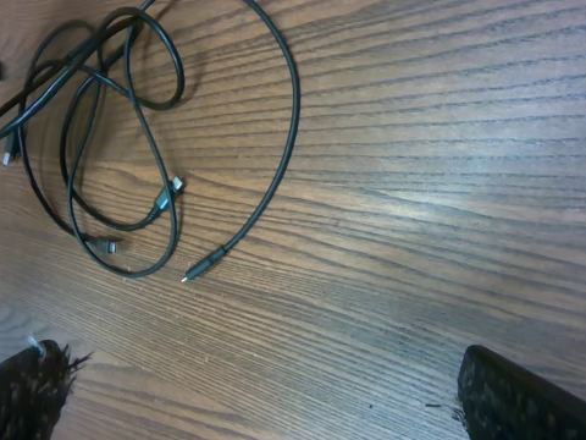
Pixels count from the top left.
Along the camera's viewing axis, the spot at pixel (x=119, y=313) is 324 millimeters out.
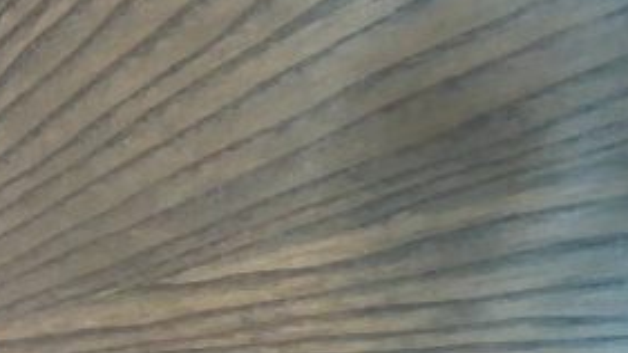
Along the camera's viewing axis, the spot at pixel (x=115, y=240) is 228 millimeters out.
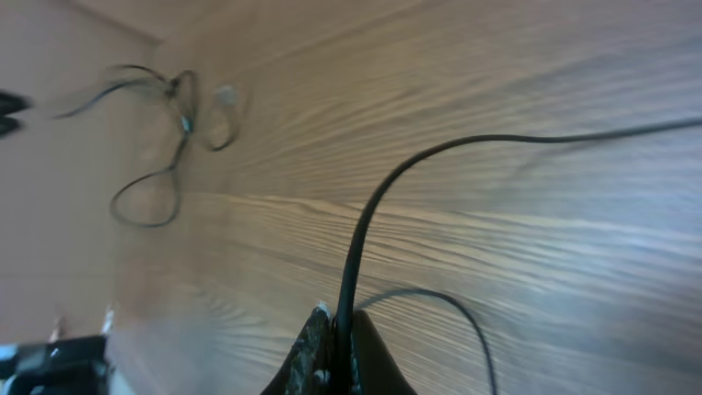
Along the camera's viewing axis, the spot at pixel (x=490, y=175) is 294 millimeters out.
